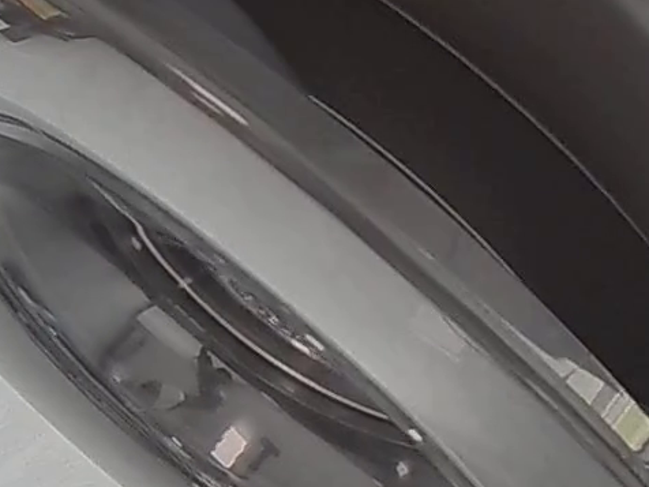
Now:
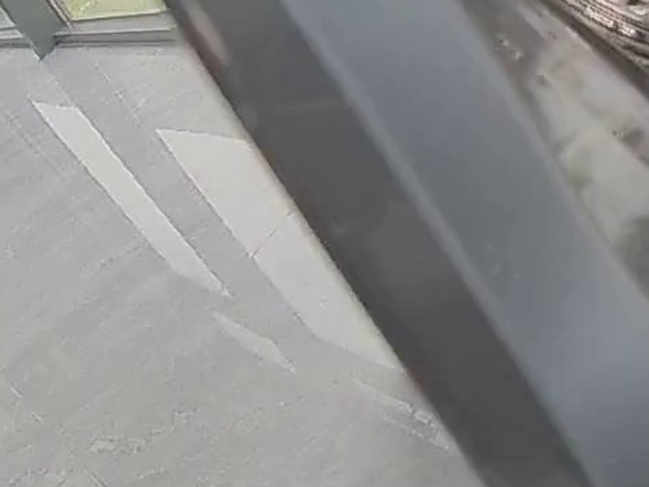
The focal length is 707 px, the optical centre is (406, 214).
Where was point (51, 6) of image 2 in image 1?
out of view
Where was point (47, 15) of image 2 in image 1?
out of view
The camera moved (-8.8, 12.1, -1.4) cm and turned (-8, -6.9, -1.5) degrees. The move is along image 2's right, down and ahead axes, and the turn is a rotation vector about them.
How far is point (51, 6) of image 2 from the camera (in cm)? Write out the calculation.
In image 1: out of view, so can't triangulate
Estimated depth ≈ 237.7 cm
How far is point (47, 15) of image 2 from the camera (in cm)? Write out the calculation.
In image 1: out of view, so can't triangulate
Estimated depth ≈ 237.8 cm
